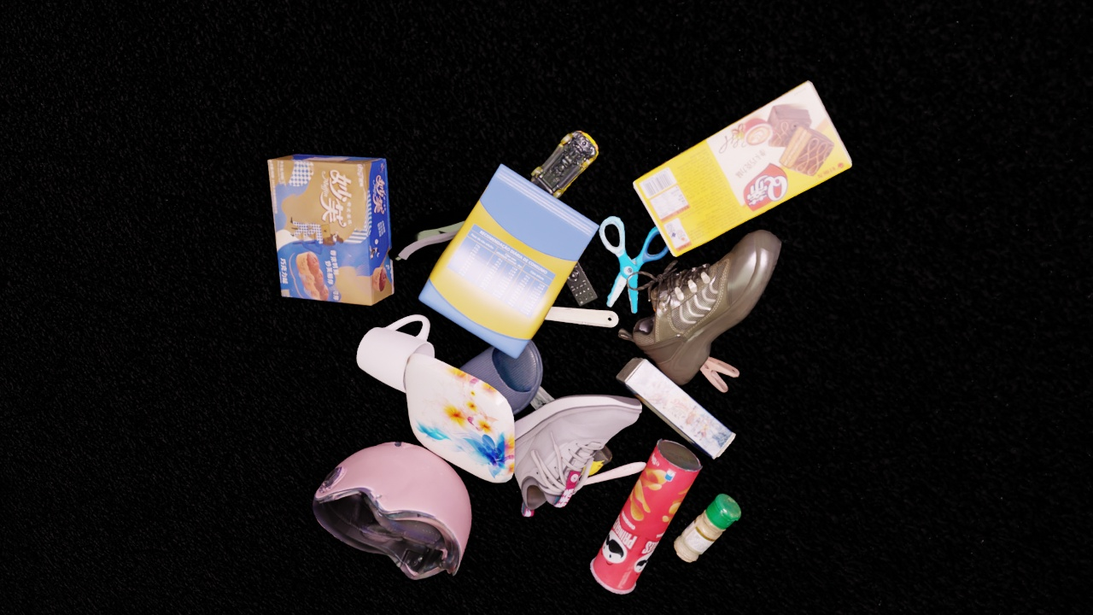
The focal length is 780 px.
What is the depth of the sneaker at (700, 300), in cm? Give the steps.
Edge pixels: (767, 230), (714, 385)
Physical size across the line of sight ≈ 20.6 cm
Size in pixels = √((767 - 714)² + (385 - 230)²) = 164 px
Distance from the camera = focal length · physical size / size in pixels = 780 · 20.6 / 164 = 98.0 cm
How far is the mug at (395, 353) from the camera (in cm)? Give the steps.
Edge pixels: (424, 316), (373, 377)
Physical size across the line of sight ≈ 11.9 cm
Size in pixels = √((424 - 373)² + (377 - 316)²) = 80 px
Distance from the camera = focal length · physical size / size in pixels = 780 · 11.9 / 80 = 116.0 cm
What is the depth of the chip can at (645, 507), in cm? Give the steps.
Edge pixels: (684, 445), (604, 588)
Physical size across the line of sight ≈ 23.3 cm
Size in pixels = √((684 - 604)² + (588 - 445)²) = 164 px
Distance from the camera = focal length · physical size / size in pixels = 780 · 23.3 / 164 = 110.8 cm
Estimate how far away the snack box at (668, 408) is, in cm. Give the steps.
Edge pixels: (625, 365), (725, 450)
Physical size across the line of sight ≈ 17.0 cm
Size in pixels = √((725 - 625)² + (450 - 365)²) = 131 px
Distance from the camera = focal length · physical size / size in pixels = 780 · 17.0 / 131 = 101.2 cm
